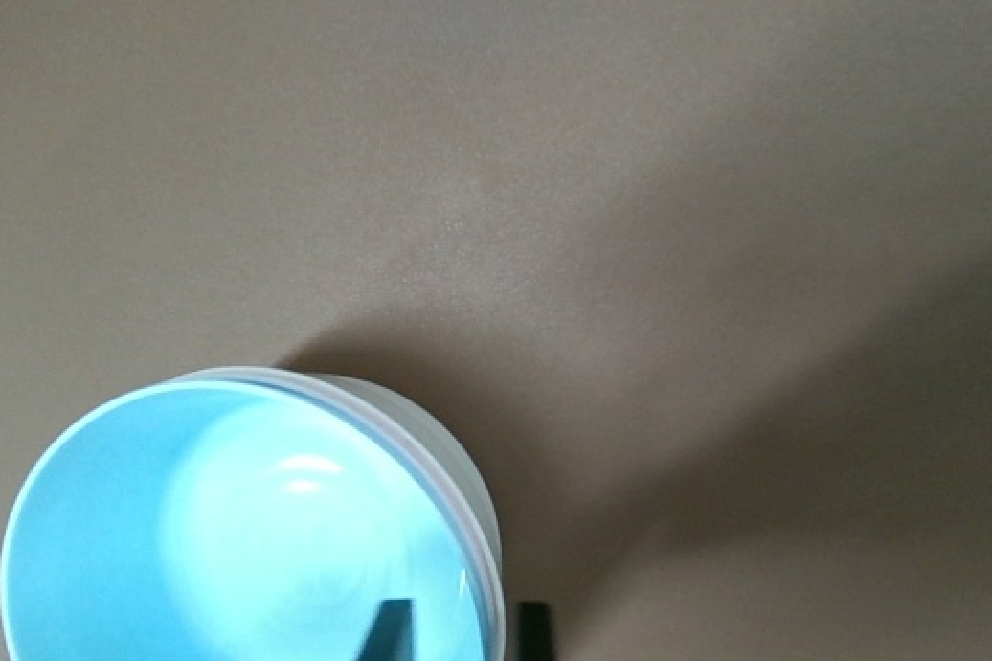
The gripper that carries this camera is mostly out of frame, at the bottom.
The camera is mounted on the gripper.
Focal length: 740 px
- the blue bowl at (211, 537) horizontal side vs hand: Left
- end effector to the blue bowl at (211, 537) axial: 52 millimetres
